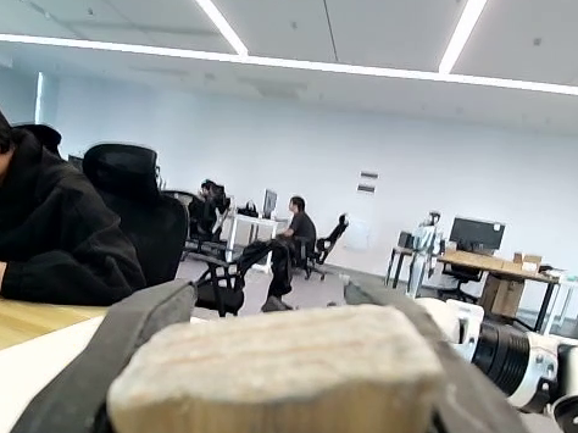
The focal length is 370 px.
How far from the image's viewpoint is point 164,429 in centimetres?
5.4

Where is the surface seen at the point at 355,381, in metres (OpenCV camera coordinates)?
(0.010, 0.026, 0.056)

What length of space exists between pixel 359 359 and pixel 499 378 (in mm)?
321

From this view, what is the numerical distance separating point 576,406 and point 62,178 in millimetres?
909

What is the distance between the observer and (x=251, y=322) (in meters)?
0.071

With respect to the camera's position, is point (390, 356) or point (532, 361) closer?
point (390, 356)

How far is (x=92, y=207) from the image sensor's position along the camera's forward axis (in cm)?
79.3

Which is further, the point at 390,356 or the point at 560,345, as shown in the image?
the point at 560,345

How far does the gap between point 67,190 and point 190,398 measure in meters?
0.865

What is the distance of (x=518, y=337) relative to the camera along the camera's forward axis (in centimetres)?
33.0

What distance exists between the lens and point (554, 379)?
1.020ft

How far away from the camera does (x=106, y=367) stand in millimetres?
63

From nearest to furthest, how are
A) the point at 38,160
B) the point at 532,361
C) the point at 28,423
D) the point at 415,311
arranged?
the point at 28,423 → the point at 415,311 → the point at 532,361 → the point at 38,160

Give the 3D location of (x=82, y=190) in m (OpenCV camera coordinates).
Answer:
(-0.460, -0.057, 0.798)

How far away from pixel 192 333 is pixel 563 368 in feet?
1.173

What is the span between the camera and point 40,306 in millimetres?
649

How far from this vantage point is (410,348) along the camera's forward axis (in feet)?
0.207

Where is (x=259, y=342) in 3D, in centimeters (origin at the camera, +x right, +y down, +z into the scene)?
(-0.6, 2.3, 6.6)

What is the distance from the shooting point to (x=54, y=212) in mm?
760

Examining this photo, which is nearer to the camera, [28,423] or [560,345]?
[28,423]

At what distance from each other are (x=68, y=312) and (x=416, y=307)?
728 millimetres

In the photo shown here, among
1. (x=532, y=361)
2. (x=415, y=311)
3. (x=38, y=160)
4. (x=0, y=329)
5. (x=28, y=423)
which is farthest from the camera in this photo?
(x=38, y=160)

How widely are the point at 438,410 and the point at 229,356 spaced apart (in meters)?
0.035
